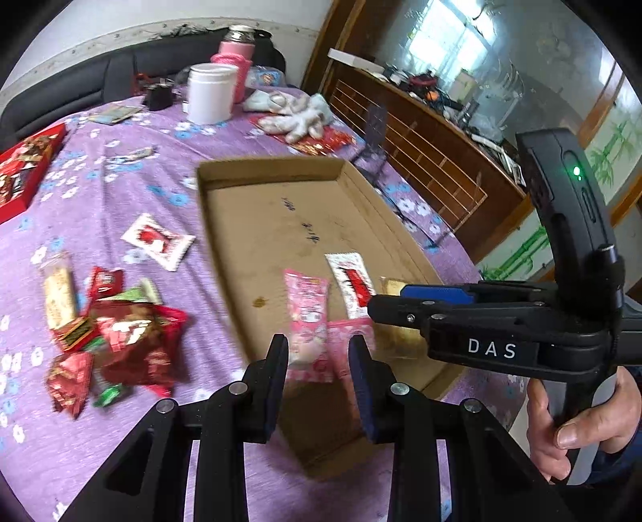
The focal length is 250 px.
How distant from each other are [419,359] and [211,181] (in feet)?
0.968

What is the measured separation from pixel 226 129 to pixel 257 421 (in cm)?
42.6

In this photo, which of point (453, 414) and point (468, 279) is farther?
point (468, 279)

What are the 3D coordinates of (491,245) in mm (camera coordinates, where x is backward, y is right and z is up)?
(-782, 680, 120)

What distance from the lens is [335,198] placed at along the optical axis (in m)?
0.319

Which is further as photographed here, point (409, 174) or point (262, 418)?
point (409, 174)

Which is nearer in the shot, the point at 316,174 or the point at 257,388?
the point at 257,388

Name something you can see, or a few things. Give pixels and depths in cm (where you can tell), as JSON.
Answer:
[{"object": "white jar", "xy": [210, 94], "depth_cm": 29.5}, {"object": "pink flask", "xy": [236, 60]}, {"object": "shallow cardboard tray", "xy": [281, 173], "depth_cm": 29.0}]

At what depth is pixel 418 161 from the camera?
0.842 m

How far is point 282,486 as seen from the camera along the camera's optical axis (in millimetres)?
129

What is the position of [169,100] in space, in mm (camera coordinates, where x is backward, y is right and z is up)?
(-344, -307, 365)

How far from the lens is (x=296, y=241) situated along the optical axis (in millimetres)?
255

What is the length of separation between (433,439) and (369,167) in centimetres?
42.9

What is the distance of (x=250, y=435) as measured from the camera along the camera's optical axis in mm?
63

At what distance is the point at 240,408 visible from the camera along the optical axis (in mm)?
70

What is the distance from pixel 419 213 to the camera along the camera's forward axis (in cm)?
35.4

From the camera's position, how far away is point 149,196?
22.3 centimetres

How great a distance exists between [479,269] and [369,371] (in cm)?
110.4
